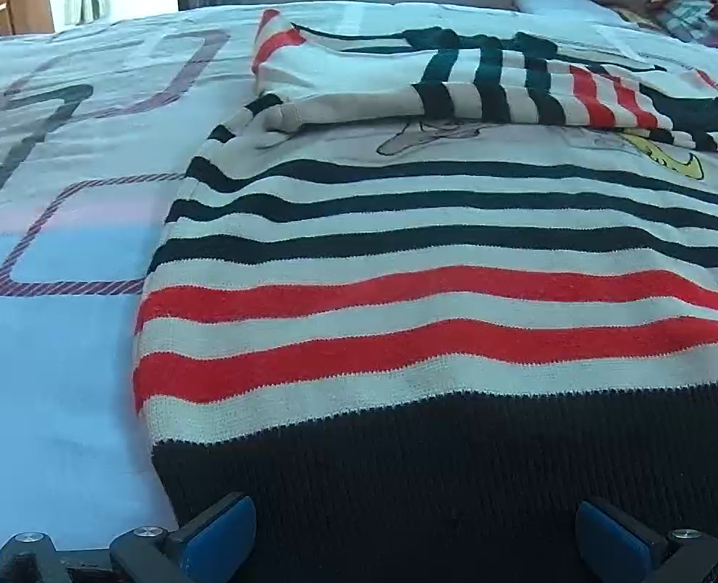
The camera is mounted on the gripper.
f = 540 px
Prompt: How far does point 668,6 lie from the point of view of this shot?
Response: 63.1 inches from the camera.

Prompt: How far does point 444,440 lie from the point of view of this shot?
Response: 5.9 inches from the camera.

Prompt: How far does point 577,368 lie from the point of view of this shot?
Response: 6.6 inches from the camera.

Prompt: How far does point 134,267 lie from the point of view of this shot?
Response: 9.1 inches from the camera.

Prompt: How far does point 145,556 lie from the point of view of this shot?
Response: 3.3 inches from the camera.

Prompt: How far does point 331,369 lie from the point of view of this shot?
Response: 6.8 inches from the camera.

